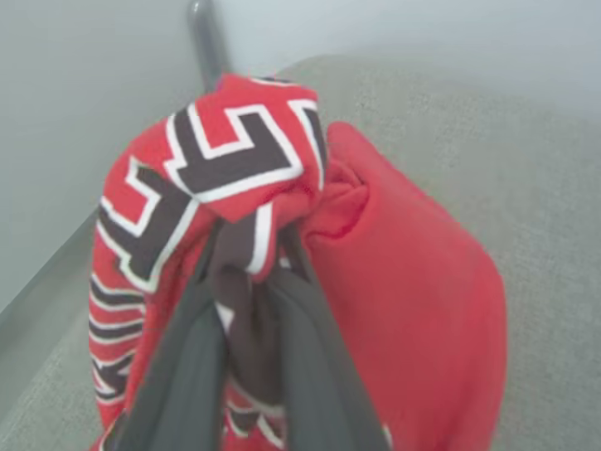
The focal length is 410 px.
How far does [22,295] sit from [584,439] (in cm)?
61.0

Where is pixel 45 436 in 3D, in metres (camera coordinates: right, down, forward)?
(-0.154, 0.128, 0.240)

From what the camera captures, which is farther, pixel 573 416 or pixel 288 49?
pixel 288 49

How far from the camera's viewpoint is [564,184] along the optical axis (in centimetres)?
32.2

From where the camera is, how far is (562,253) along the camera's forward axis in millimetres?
285

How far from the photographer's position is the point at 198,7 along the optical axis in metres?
0.585

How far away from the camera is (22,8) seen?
371 mm

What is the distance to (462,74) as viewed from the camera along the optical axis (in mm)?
510

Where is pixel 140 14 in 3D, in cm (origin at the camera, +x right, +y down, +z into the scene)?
(-21.3, -28.1, 50.2)

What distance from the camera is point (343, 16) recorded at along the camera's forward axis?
530mm

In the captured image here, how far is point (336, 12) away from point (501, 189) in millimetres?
355

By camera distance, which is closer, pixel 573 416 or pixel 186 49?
pixel 573 416

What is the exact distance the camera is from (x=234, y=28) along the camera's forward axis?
2.139 feet

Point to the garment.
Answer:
(407,319)

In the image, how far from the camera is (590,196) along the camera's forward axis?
0.316 meters

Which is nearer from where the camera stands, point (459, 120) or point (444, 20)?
point (459, 120)

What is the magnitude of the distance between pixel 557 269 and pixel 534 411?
0.096 meters

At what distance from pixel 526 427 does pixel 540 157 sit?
21.2 cm
